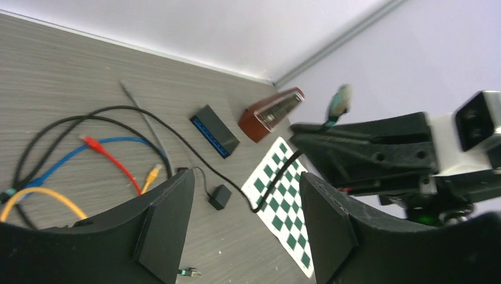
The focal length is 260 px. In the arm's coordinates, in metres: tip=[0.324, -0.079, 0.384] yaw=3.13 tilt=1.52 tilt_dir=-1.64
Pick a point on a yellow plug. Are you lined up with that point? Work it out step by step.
Yellow plug: pixel (153, 174)
Going straight down, the gripper lands at: (73, 265)
Gap right in the image ~ 0.082 m
Gap up in the image ~ 0.178 m
Image right, in the arm's axes = (cos(yaw), sin(yaw)) = (cos(3.13), sin(3.13)) = (-1.000, 0.012)
Image up, in the arm's axes = (-sin(yaw), cos(yaw)) = (-0.012, -1.000)
Move = gap right * image right + gap up * image up = 0.082 * (-1.000, 0.012) + 0.178 * (-0.012, -1.000) = (-0.084, -0.177) m
Goal = tip + move = (0.324, -0.079) + (-0.084, -0.177) = (0.240, -0.256) m
Distance to move = sqrt((-0.084)**2 + (-0.177)**2) = 0.196 m
Lined up (within 0.02 m)? 0.196 >= 0.02, so no
